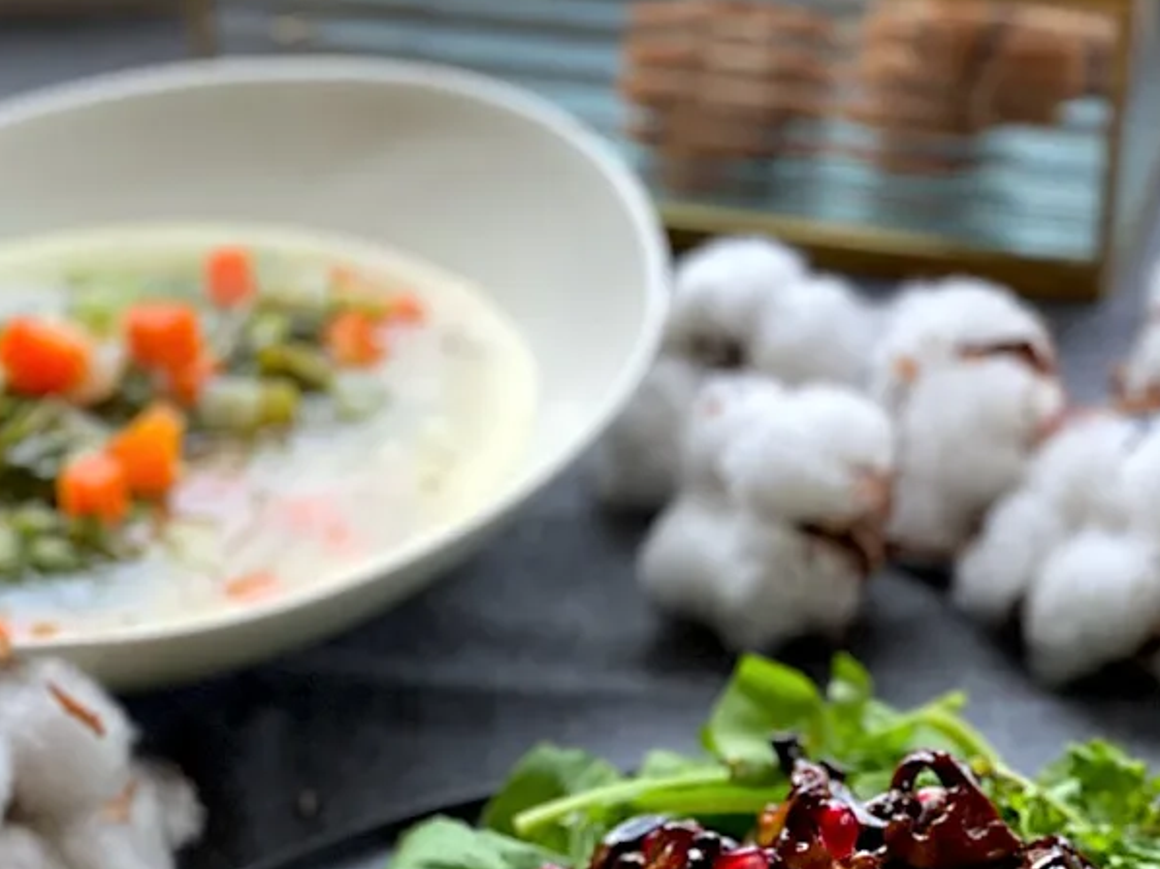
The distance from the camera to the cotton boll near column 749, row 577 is ninety-one centimetres.
